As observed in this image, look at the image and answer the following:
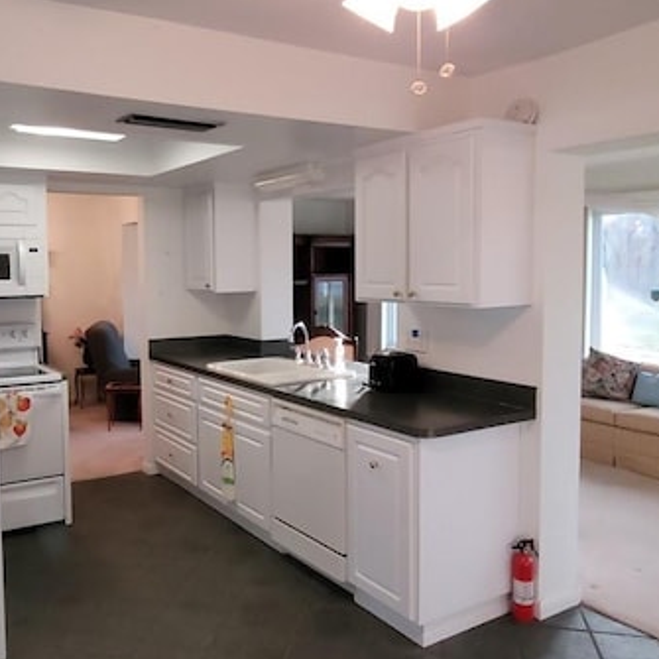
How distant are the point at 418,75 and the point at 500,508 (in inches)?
79.1

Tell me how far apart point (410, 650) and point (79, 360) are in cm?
587

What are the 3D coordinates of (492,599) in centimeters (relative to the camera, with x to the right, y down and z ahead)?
(70, 118, 314)

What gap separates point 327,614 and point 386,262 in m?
1.65

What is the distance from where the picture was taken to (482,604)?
122 inches

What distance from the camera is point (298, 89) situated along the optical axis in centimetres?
281

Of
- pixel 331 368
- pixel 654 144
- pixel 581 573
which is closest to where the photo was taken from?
pixel 654 144

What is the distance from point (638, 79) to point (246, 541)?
117 inches

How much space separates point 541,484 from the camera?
3.15 meters

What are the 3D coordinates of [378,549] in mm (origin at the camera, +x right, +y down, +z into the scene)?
(195, 933, 2983)

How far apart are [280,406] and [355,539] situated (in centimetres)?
79

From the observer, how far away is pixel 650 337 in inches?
243

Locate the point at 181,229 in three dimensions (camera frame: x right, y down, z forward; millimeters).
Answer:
(-1135, -766, 5058)

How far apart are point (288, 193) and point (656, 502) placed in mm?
3091

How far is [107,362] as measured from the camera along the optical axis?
267 inches

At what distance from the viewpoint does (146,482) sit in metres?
4.85

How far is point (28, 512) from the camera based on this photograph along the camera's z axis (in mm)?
3940

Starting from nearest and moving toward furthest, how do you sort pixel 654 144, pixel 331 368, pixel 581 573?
1. pixel 654 144
2. pixel 581 573
3. pixel 331 368

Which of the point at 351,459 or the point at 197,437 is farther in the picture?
the point at 197,437

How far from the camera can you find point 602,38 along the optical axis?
9.08 ft

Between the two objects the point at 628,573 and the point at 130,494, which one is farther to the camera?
the point at 130,494

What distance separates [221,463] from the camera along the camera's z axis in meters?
4.11

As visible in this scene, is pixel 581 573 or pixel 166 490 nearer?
pixel 581 573
